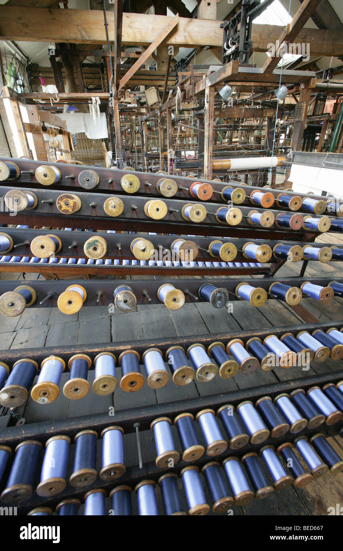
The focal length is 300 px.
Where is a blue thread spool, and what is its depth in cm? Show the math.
Location: (54, 467)
Opposite edges: (46, 497), (60, 435)
Apparent size = √((60 − 46)² + (497 − 435)²) = 64 px
Physical size ≈ 11.2 cm
Depth = focal length × physical size / apparent size = 300 × 11.2 / 64 = 52.5 cm
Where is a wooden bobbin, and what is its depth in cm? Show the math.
Location: (77, 383)
Opposite edges: (73, 399), (82, 354)
Apparent size = √((82 − 73)² + (399 − 354)²) = 46 px
Physical size ≈ 9.3 cm
Depth = focal length × physical size / apparent size = 300 × 9.3 / 46 = 60.7 cm
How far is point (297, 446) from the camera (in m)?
0.684
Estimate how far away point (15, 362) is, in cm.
63.7
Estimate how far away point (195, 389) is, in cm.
84.5
